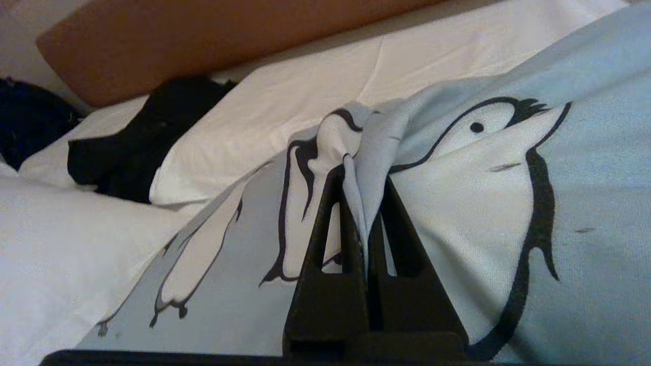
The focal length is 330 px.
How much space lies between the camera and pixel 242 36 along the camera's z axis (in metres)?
0.844

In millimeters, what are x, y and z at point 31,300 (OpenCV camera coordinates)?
(-360, 136, 403)

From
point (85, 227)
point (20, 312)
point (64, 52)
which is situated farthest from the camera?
point (64, 52)

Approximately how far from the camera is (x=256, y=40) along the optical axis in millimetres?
839

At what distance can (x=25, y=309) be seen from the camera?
0.396 meters

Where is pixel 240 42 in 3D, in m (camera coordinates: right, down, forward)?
(-0.223, -0.380, 0.860)

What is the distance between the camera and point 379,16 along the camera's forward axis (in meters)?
0.712

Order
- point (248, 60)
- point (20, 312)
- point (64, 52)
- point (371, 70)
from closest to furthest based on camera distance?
1. point (20, 312)
2. point (371, 70)
3. point (248, 60)
4. point (64, 52)

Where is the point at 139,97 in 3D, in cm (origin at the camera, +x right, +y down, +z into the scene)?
(-64.4, -31.4, 113.7)

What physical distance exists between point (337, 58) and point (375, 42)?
0.085 meters

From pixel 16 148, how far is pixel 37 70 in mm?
301

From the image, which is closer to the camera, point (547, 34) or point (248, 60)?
point (547, 34)

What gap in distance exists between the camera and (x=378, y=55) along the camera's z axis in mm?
645

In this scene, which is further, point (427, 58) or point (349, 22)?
point (349, 22)

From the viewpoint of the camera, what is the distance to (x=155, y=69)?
3.348 ft

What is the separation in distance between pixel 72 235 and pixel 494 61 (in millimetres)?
643

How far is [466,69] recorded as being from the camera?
0.469 m

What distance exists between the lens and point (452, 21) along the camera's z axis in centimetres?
60.9

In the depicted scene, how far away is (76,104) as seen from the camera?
1.308 m

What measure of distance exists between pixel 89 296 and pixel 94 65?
97.2cm

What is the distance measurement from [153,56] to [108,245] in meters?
0.729

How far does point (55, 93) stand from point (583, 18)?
64.54 inches

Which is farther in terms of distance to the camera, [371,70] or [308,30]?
[308,30]
